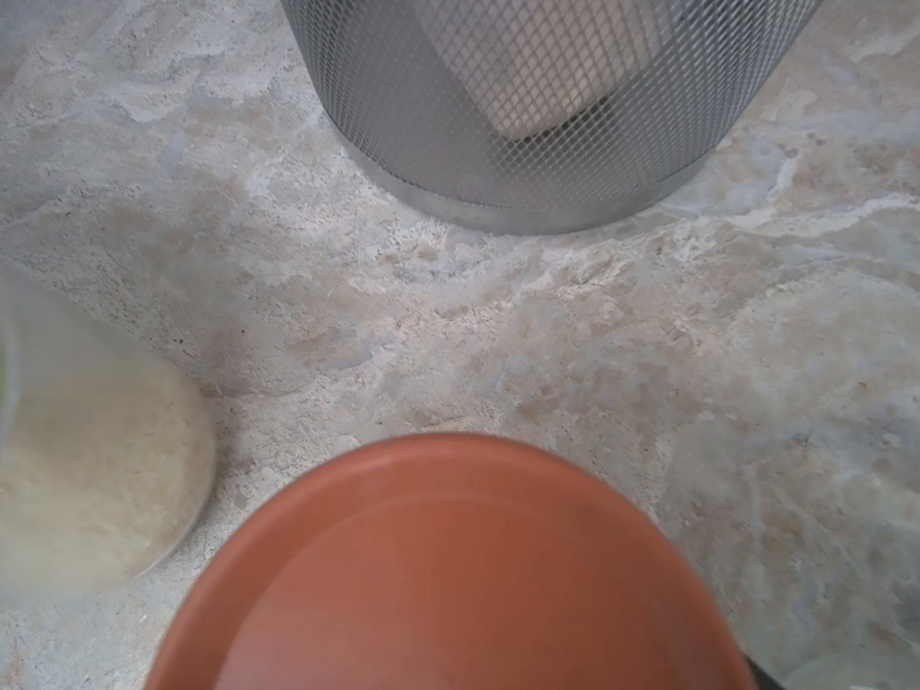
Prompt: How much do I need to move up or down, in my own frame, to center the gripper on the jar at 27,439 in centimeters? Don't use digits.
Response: up by three centimetres

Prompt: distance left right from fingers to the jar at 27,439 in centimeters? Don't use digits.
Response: left by ten centimetres

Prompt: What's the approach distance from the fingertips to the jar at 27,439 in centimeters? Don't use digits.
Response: two centimetres

